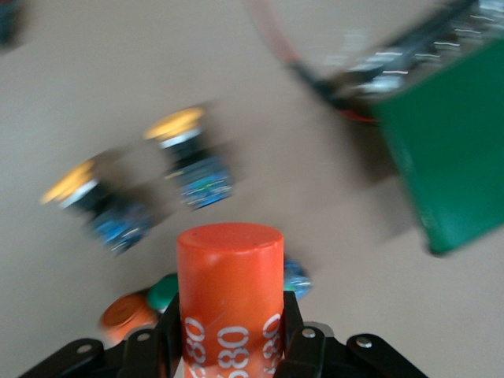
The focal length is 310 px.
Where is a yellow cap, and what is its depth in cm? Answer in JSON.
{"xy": [183, 121], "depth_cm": 23.2}
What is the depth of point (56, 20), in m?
0.22
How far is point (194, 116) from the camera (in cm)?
23.8
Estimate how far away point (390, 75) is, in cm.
20.2
